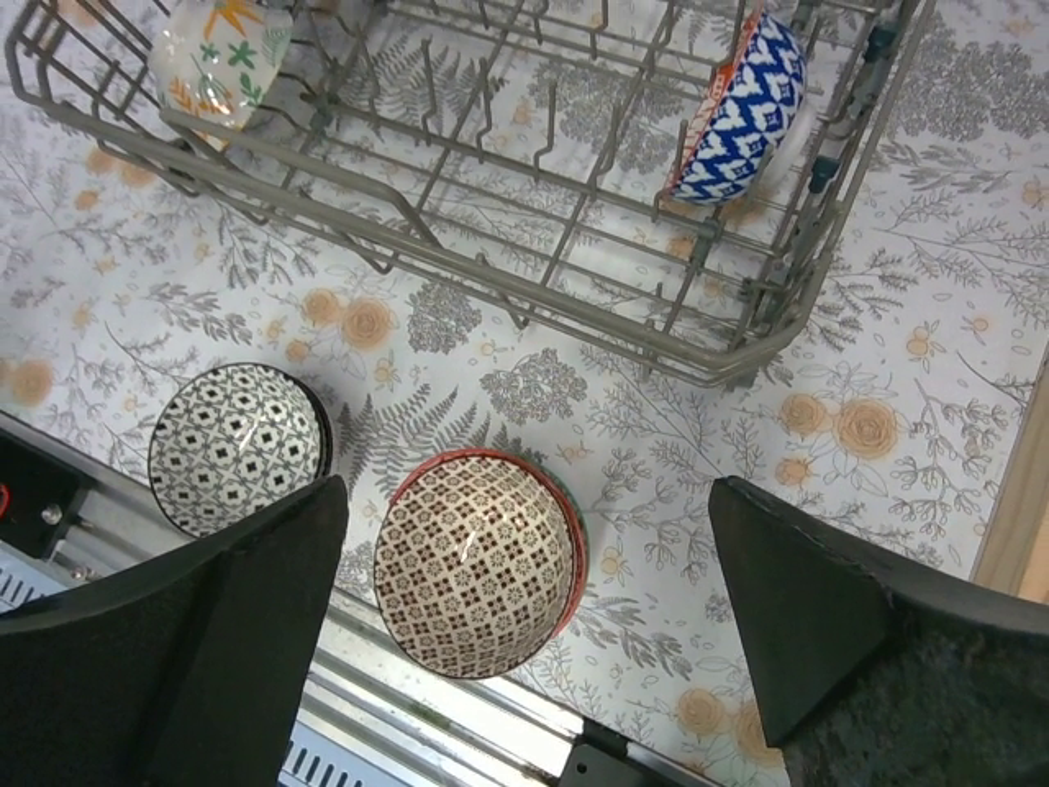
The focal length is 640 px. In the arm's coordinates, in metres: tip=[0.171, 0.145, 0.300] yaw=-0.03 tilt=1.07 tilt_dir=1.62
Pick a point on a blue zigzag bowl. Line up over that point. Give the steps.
Blue zigzag bowl: at (748, 110)
Spot straight below the gripper: (601, 511)
Error right in the image ≈ 0.088 m
Error up in the image ≈ 0.199 m
Image right, in the arm's axes = (cos(yaw), sin(yaw)) = (cos(-0.03), sin(-0.03)) = (1.000, -0.030)
Image up, in the arm's axes = (-sin(yaw), cos(yaw)) = (0.030, 1.000)
Move = error right · image right + error up · image up = 0.088 · (1.000, -0.030) + 0.199 · (0.030, 1.000) = (0.094, 0.196) m
Target = tip + move = (0.171, 0.145) + (0.094, 0.196) = (0.265, 0.341) m
Length of the move = √(0.094² + 0.196²) = 0.217 m
Lined up already (within 0.02 m)? 0.217 ≥ 0.02, so no
